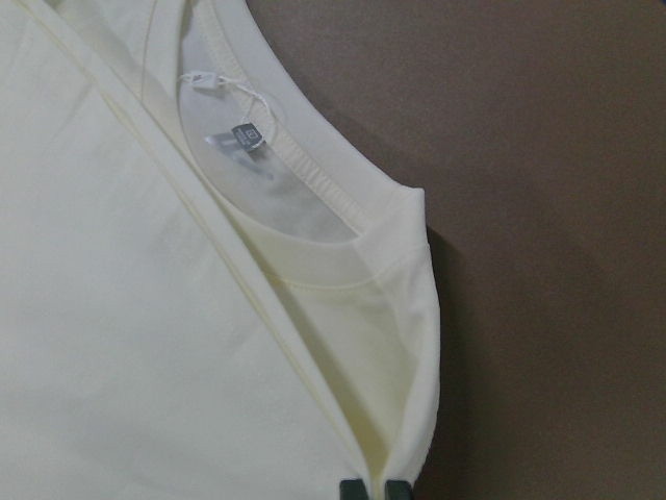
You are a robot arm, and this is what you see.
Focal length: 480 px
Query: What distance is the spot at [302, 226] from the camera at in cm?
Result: The spot at [302, 226] sits about 23.1 cm away.
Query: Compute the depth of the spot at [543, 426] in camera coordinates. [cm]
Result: About 19.8 cm.
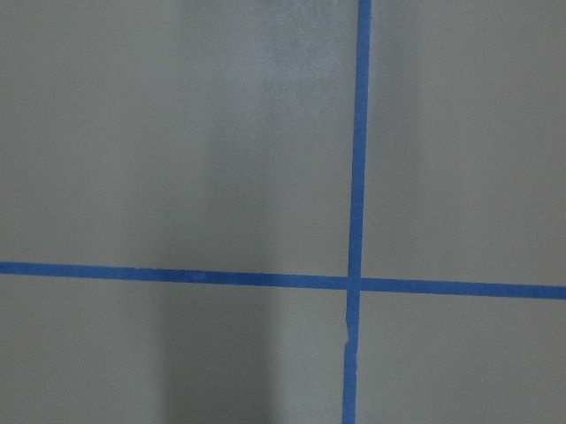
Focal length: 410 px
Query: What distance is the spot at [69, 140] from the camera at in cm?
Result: The spot at [69, 140] sits about 33.3 cm away.
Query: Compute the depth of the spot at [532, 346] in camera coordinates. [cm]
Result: About 31.3 cm.
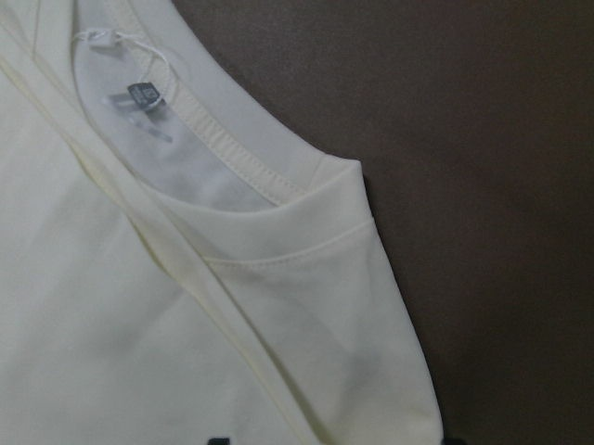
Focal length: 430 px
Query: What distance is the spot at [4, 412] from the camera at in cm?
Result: The spot at [4, 412] sits about 18.5 cm away.
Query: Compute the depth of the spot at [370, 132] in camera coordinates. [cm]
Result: About 17.1 cm.
